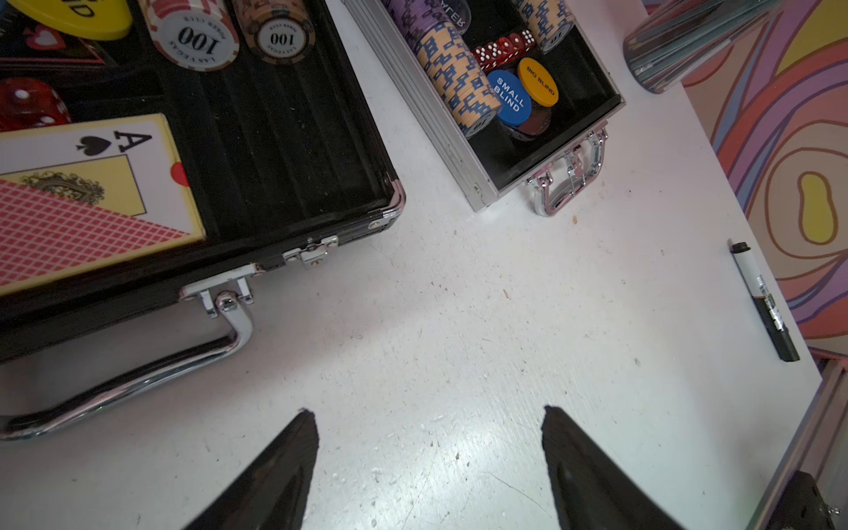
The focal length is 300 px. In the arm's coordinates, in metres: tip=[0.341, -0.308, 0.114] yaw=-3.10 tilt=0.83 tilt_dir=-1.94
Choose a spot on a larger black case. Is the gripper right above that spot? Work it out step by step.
Larger black case: at (274, 152)
Going straight down, the gripper lands at: (361, 392)
Gap right in the image: about -0.063 m
Gap up in the image: about 0.133 m
Image right, in the arm's axes = (cos(yaw), sin(yaw)) = (cos(-3.10), sin(-3.10)) = (-0.999, -0.042)
Image up, in the arm's axes = (-sin(yaw), cos(yaw)) = (0.042, -0.999)
Move = gap right * image right + gap up * image up = -0.063 * (-0.999, -0.042) + 0.133 * (0.042, -0.999) = (0.069, -0.130) m
Target = tip + move = (0.341, -0.308) + (0.069, -0.130) = (0.410, -0.438) m
Length of the move = sqrt(0.069^2 + (-0.130)^2) = 0.147 m
Lined up (within 0.02 m)? 0.147 >= 0.02, so no
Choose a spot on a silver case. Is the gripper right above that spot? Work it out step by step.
Silver case: at (412, 92)
Going straight down, the gripper lands at: (361, 392)
Gap right in the image: about 0.024 m
Gap up in the image: about 0.201 m
Image right, in the arm's axes = (cos(yaw), sin(yaw)) = (cos(-3.10), sin(-3.10)) = (-0.999, -0.042)
Image up, in the arm's axes = (-sin(yaw), cos(yaw)) = (0.042, -0.999)
Move = gap right * image right + gap up * image up = 0.024 * (-0.999, -0.042) + 0.201 * (0.042, -0.999) = (-0.016, -0.202) m
Target = tip + move = (0.341, -0.308) + (-0.016, -0.202) = (0.325, -0.510) m
Length of the move = sqrt((-0.016)^2 + (-0.202)^2) = 0.203 m
Lined up (within 0.02 m)? 0.203 >= 0.02, so no
